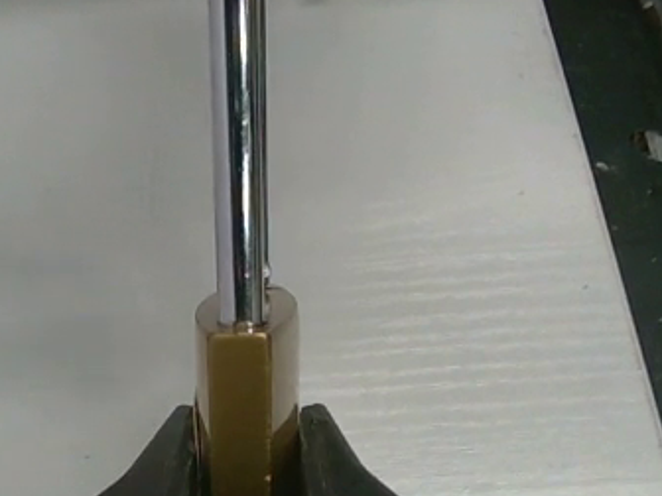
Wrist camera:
(1) Compared with pixel [491, 469], is the chrome shackle located at [235, 99] closer to the camera?
[1] Yes [2] No
Solution: [1]
(2) what is distance between the brass padlock located at [241, 412] and the chrome shackle located at [235, 99]
[1] 2.3 cm [2] 8.9 cm [3] 4.5 cm [4] 17.6 cm
Solution: [3]
(3) Find the depth of the brass padlock located at [241, 412].
[1] 7.0 cm [2] 15.2 cm [3] 4.8 cm [4] 10.3 cm
Solution: [4]
(4) From the camera, how far is pixel [613, 380]?
[1] 11.3 cm [2] 18.5 cm
Solution: [2]
(5) How far is pixel [66, 453] from me, looking through this camera?
[1] 11.3 cm [2] 17.6 cm
Solution: [2]
(6) Does the camera see pixel [637, 117] at a greater distance than pixel [203, 205]?
[1] Yes [2] No
Solution: [1]
